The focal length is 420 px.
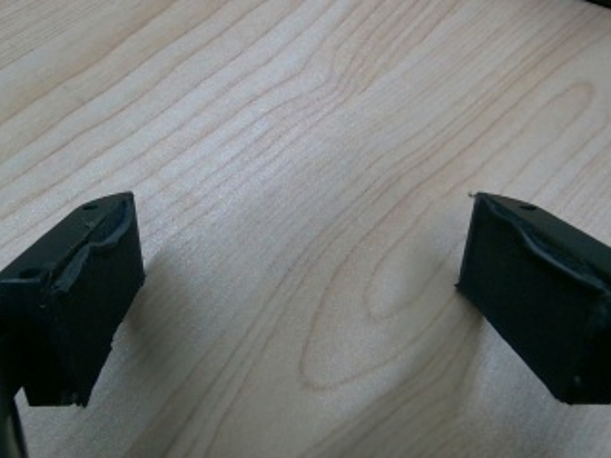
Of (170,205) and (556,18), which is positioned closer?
(170,205)

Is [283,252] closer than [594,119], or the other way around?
[283,252]

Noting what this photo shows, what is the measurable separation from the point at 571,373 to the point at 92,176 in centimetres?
11.6

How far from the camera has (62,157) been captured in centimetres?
11.2

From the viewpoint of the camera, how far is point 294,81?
0.13m

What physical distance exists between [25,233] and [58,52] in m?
0.06

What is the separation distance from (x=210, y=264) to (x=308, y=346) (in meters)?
0.03

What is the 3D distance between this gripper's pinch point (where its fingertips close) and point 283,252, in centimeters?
1.0

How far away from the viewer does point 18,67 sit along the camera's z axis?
0.12 meters

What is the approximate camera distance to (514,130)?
127 mm

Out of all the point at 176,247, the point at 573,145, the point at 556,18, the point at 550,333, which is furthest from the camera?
the point at 556,18

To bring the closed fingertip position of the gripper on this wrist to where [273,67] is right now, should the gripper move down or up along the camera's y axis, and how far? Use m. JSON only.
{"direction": "up", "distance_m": 0.053}

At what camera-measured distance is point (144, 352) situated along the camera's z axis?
9.3 centimetres

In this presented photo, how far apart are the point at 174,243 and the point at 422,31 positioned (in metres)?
0.11

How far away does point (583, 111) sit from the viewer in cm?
13.1

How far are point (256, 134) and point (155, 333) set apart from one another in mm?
61

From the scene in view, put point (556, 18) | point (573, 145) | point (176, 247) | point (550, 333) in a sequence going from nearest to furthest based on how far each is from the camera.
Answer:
1. point (550, 333)
2. point (176, 247)
3. point (573, 145)
4. point (556, 18)

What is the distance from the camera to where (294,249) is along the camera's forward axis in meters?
0.11

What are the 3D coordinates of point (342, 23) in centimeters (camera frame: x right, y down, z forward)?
(1.2, -6.9, 14.1)

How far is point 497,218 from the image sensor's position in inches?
3.39

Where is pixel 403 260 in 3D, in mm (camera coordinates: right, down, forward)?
(25, 8, 107)

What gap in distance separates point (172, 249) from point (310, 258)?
0.115 feet

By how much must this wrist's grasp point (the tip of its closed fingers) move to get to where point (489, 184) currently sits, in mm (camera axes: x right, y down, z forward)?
(50, -14, 7)

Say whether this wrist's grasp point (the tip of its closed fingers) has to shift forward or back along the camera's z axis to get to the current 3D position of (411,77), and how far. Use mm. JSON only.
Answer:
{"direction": "forward", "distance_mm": 21}

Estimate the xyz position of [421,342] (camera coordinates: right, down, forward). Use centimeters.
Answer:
(2.7, 2.7, 10.0)

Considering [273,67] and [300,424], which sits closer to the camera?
[300,424]

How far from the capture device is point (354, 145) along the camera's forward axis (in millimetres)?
121
